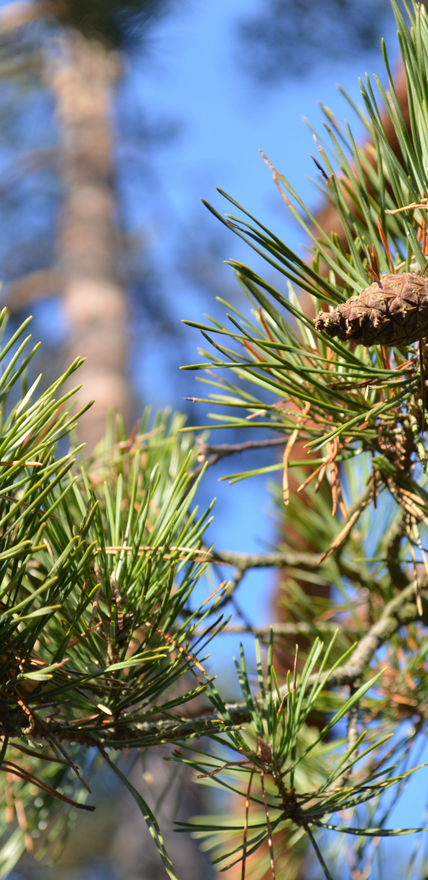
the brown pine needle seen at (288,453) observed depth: 321 mm
